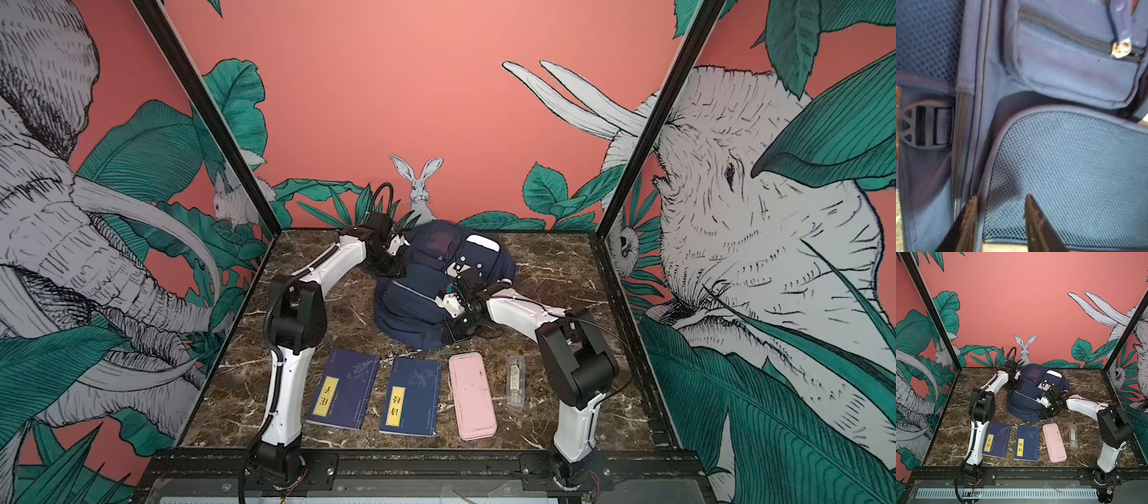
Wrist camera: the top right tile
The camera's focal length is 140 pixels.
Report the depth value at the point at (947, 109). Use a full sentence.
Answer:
The distance between the lens and the point at (947, 109) is 9.1cm.
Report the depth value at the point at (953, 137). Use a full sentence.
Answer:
The distance between the lens and the point at (953, 137) is 9.3cm.
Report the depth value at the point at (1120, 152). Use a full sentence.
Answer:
The distance between the lens and the point at (1120, 152) is 13.4cm.
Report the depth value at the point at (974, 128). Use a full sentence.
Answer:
The distance between the lens and the point at (974, 128) is 9.2cm.
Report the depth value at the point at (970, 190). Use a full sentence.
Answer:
The distance between the lens and the point at (970, 190) is 9.7cm.
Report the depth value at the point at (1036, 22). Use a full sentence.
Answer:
The distance between the lens and the point at (1036, 22) is 9.0cm.
